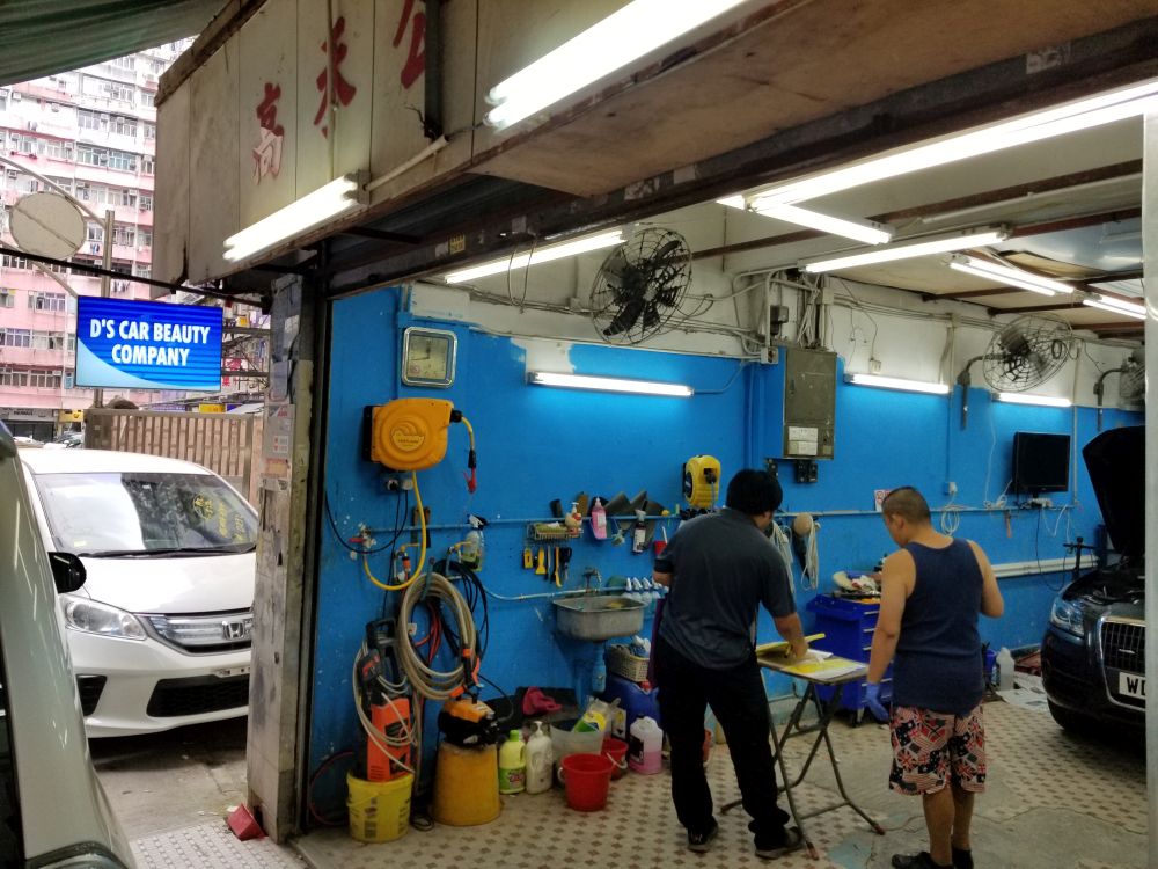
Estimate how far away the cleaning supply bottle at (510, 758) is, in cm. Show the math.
Edges: (512, 729), (512, 794)
Actual size ≈ 33.3 cm
Size in pixels = 794 − 729 = 65 px
Focal length ≈ 870 px
Distance = focal length × actual size / size in pixels = 870 × 33.3 / 65 = 445.7 cm
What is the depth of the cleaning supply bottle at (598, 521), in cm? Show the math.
Edges: (598, 497), (599, 541)
Actual size ≈ 24.9 cm
Size in pixels = √((599 − 598)² + (541 − 497)²) = 44 px
Distance = focal length × actual size / size in pixels = 870 × 24.9 / 44 = 492.3 cm
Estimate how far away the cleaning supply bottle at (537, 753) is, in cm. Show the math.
Edges: (539, 721), (540, 793)
Actual size ≈ 36.6 cm
Size in pixels = √((540 − 539)² + (793 − 721)²) = 72 px
Distance = focal length × actual size / size in pixels = 870 × 36.6 / 72 = 442.2 cm
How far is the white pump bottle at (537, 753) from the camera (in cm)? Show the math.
Edges: (539, 721), (540, 793)
Actual size ≈ 36.6 cm
Size in pixels = √((540 − 539)² + (793 − 721)²) = 72 px
Distance = focal length × actual size / size in pixels = 870 × 36.6 / 72 = 442.2 cm
